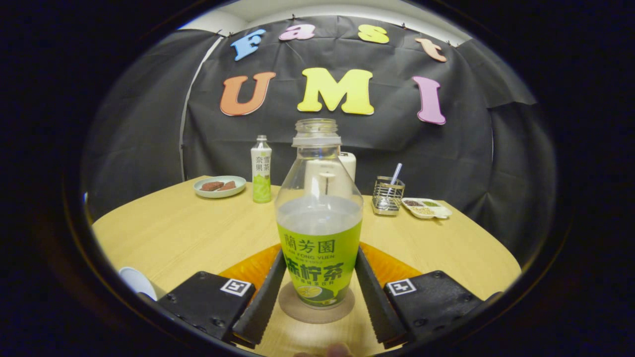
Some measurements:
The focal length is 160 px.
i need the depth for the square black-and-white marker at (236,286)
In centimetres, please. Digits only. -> 6.0
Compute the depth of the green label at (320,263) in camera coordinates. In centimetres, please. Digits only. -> 9.7
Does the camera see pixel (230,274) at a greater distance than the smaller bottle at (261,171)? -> No
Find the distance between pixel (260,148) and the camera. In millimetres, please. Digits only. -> 420
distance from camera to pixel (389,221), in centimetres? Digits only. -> 36.8
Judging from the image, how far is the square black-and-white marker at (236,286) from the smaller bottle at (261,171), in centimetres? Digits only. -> 41.0
